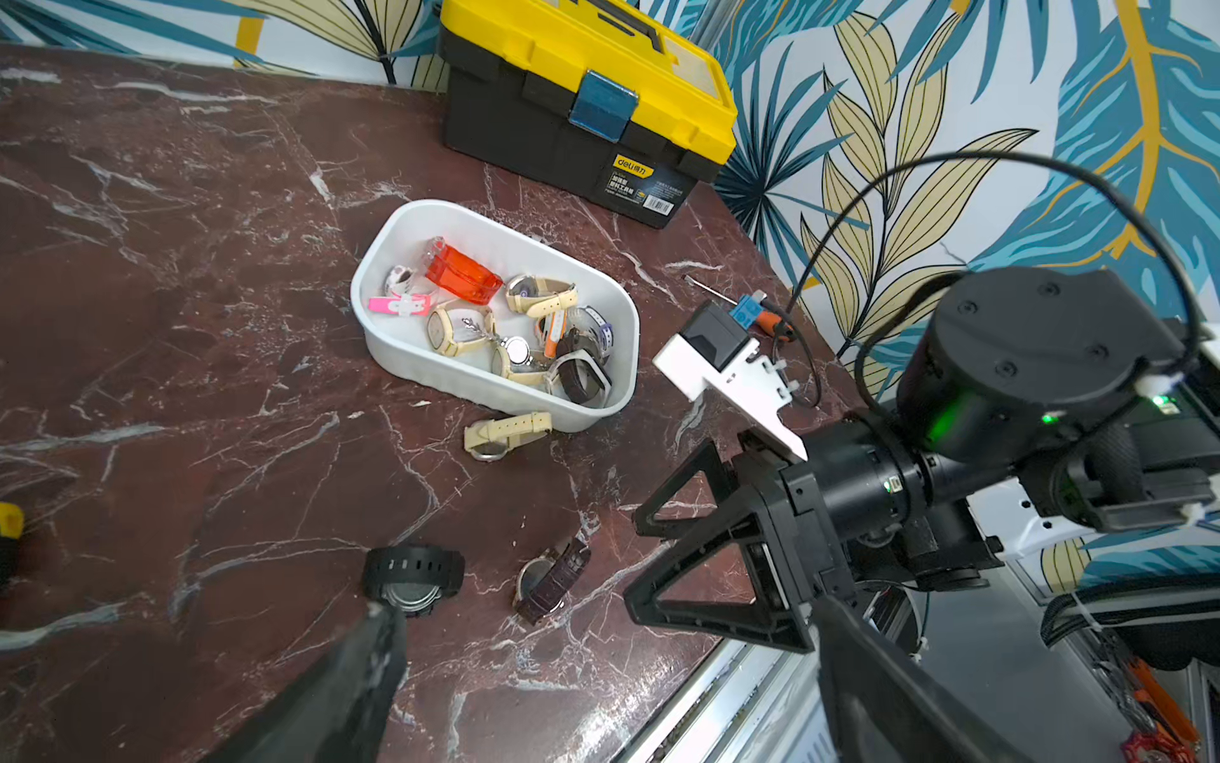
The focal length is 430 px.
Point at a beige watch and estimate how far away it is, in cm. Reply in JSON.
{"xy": [535, 295], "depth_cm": 46.3}
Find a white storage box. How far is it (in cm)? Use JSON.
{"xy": [502, 250], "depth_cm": 43.6}
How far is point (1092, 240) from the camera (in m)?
0.510
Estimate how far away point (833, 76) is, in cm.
66.3
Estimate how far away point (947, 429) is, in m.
0.181
